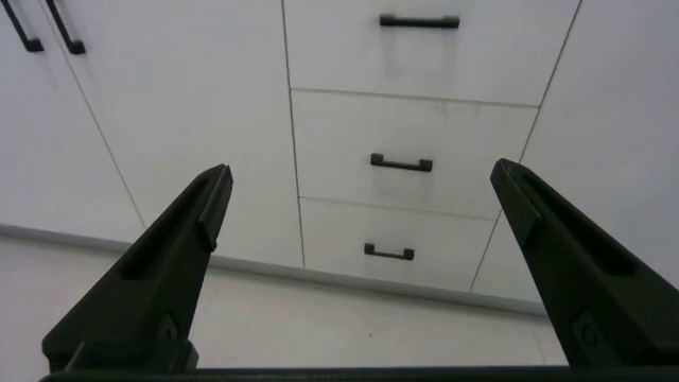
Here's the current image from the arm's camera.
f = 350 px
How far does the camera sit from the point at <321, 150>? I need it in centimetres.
Around 59.7 cm
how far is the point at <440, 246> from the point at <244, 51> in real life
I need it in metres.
Around 0.491 m
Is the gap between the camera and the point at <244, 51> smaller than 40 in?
Yes
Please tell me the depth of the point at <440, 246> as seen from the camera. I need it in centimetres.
Around 68.0 cm
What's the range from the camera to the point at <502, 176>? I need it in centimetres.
Around 12.3 cm
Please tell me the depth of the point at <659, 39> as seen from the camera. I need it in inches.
Around 16.6 in
